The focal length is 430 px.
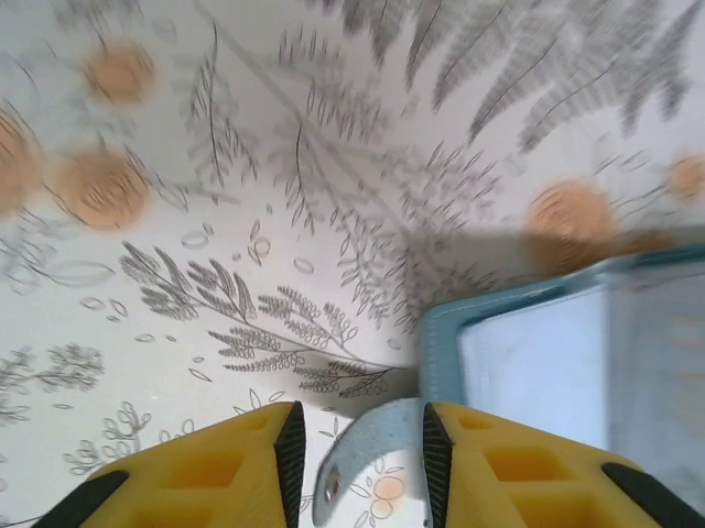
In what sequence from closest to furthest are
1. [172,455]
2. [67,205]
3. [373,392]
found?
[172,455]
[67,205]
[373,392]

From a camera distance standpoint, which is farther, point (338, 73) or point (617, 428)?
point (617, 428)

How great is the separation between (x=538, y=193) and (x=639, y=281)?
56mm

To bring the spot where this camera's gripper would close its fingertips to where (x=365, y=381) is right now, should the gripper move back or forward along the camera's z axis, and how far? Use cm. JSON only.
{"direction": "forward", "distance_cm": 7.7}

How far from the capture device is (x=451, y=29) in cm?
15.5

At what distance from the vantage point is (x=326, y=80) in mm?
151

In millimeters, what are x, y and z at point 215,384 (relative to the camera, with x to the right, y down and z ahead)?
(-53, 45, 162)

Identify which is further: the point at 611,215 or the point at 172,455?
the point at 611,215

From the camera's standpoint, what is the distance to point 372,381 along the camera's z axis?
17.1 cm

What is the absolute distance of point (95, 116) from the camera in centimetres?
14.2

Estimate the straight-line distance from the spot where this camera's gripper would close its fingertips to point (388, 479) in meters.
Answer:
0.10

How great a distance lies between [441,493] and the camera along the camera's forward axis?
7.9 cm

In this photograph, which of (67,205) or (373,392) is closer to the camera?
(67,205)

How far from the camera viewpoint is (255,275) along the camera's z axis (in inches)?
6.22

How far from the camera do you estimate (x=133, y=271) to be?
151 mm

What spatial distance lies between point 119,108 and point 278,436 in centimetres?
12.6

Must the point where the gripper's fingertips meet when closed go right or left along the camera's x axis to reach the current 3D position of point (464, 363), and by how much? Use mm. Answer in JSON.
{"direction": "right", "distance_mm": 39}

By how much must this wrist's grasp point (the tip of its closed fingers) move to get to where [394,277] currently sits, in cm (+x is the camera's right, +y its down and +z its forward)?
(1.3, -2.9, 7.2)

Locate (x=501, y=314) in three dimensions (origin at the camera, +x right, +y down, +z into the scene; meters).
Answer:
(0.056, 0.019, 0.165)

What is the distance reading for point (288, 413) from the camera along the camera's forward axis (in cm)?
8.3

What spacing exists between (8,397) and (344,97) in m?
0.16

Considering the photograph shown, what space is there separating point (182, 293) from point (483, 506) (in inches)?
5.10

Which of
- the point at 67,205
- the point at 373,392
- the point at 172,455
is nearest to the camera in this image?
the point at 172,455

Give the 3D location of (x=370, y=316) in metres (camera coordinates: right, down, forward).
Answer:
(0.006, 0.020, 0.167)

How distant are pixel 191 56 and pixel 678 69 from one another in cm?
18.6

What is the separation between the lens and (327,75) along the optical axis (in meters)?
0.15

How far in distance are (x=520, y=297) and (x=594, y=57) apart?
9.7cm
